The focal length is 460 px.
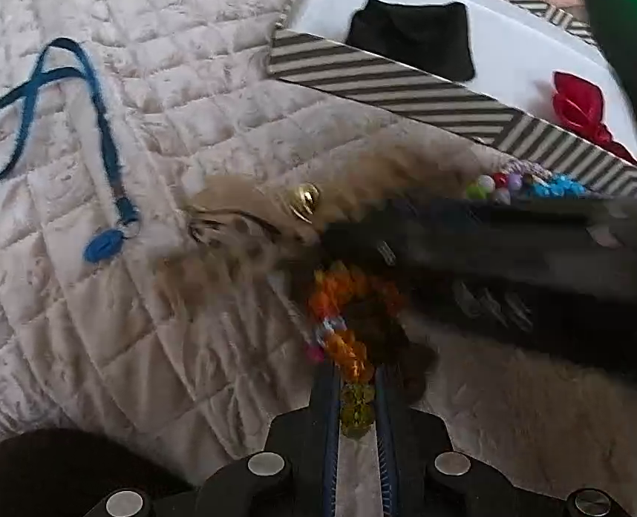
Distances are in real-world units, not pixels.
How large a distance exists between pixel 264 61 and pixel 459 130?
13.0cm

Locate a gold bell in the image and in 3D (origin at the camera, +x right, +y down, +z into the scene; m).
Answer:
(305, 204), at (-0.006, -0.024, 0.201)

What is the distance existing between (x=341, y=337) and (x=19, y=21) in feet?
1.06

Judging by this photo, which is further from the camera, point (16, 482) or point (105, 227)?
point (105, 227)

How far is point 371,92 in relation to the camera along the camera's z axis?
256 millimetres

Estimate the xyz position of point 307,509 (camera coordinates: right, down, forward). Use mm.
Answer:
(-2, 43, 70)

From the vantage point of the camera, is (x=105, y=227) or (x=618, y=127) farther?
(x=618, y=127)

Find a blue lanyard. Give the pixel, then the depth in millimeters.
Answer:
(110, 150), 196 millimeters

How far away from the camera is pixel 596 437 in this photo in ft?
0.61

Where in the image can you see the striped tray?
(433, 99)

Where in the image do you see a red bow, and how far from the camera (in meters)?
[582, 110], 0.294 meters

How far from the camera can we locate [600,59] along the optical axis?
1.285 ft

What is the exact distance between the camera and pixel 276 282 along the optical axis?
191 mm

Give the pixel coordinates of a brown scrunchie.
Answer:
(397, 337)

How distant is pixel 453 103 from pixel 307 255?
13.2cm

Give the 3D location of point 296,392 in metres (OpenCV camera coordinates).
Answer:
(-0.009, 0.052, 0.175)

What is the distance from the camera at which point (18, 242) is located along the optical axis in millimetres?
176

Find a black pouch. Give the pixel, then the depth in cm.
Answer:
(411, 31), 25.7 cm

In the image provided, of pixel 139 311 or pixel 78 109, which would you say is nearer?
pixel 139 311

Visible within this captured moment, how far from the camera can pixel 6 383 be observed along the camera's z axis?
0.525ft

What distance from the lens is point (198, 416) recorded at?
0.552 ft

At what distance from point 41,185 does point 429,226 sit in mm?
177

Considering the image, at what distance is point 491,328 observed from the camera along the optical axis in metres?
0.10
